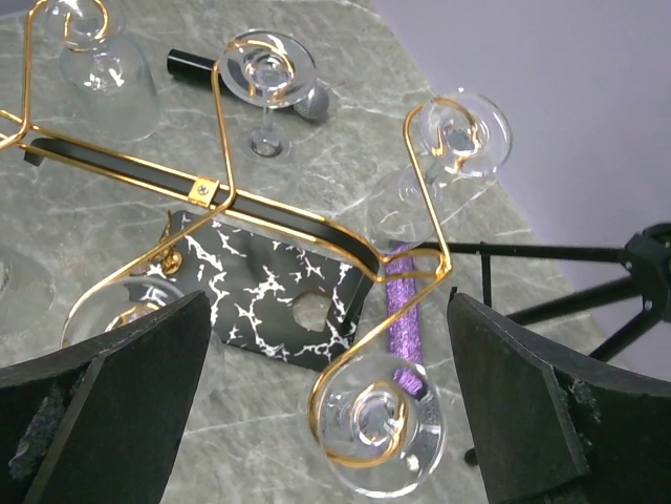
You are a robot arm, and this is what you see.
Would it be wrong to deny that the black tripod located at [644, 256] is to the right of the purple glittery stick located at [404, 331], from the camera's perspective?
yes
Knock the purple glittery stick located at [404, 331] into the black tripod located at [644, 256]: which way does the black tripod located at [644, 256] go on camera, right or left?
right
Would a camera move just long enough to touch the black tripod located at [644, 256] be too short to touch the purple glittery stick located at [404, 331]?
yes
